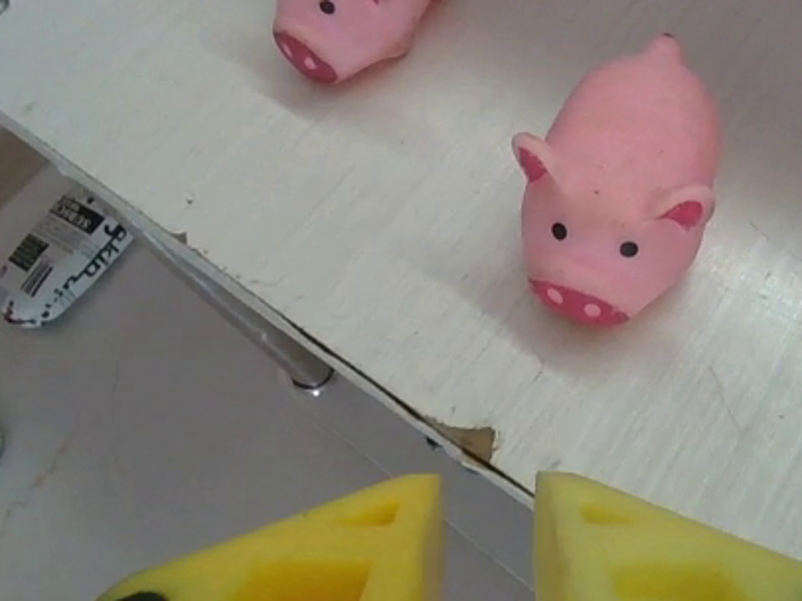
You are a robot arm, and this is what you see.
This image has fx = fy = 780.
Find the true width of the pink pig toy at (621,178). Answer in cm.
approx. 4.2 cm

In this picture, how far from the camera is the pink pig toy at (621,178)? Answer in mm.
approx. 121 mm

